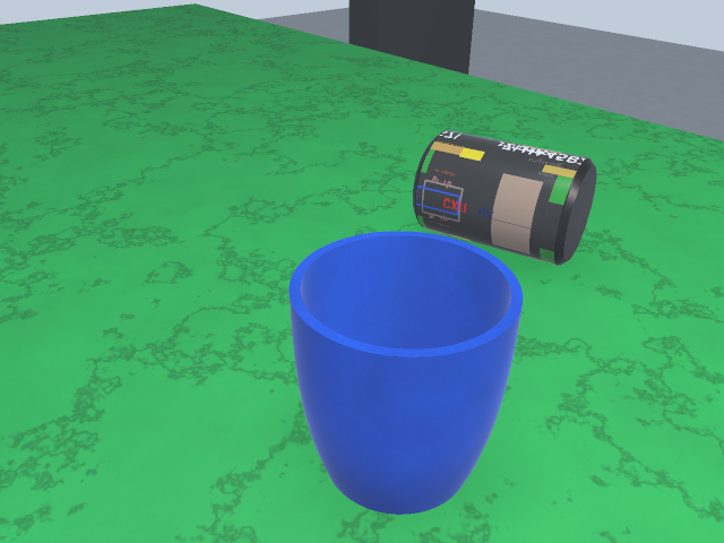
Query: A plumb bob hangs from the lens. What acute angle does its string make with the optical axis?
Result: 59°
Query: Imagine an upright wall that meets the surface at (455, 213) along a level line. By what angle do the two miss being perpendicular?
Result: 84°
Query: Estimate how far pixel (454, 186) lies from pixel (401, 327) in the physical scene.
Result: 15.8 centimeters
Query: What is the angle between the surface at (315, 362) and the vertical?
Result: 1°
